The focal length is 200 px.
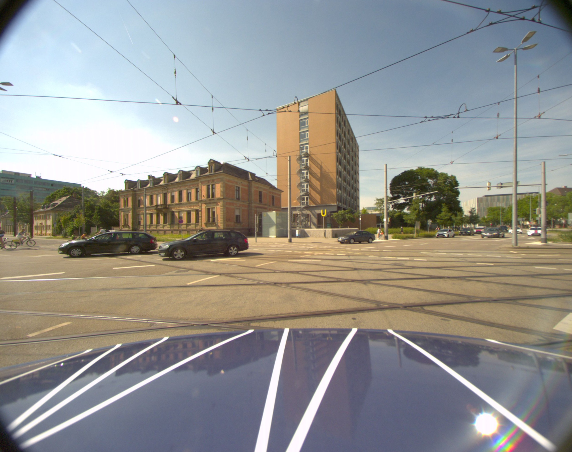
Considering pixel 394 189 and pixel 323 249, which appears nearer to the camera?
pixel 323 249

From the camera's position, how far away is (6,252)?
1505 centimetres

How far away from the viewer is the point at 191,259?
34.8ft

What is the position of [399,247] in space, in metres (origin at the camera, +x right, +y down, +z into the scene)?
(9.36, 1.62, 16.70)

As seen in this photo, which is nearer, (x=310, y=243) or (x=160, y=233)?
(x=310, y=243)

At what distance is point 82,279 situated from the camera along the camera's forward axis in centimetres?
674

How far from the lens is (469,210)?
53.7m

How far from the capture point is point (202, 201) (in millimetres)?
36125

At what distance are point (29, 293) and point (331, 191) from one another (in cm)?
5275

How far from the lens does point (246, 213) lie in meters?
39.0

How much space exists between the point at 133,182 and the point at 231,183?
105 ft

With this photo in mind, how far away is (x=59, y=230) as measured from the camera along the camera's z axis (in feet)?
183

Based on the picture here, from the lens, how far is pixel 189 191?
1559 inches

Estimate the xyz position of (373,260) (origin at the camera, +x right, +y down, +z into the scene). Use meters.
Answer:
(4.36, 1.61, 10.11)

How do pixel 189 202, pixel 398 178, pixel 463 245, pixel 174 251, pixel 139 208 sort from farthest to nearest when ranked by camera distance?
1. pixel 398 178
2. pixel 139 208
3. pixel 189 202
4. pixel 463 245
5. pixel 174 251

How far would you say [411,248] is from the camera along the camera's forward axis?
53.5 ft

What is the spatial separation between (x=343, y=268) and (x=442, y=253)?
8.66 metres

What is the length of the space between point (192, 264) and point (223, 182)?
26.9 meters

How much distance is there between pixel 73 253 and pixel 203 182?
1072 inches

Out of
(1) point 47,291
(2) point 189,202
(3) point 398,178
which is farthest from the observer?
(3) point 398,178

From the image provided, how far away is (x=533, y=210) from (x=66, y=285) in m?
31.8

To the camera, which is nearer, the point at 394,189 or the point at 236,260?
the point at 236,260

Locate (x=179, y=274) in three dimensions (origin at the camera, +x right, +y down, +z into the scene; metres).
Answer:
(-4.00, 1.70, 7.47)
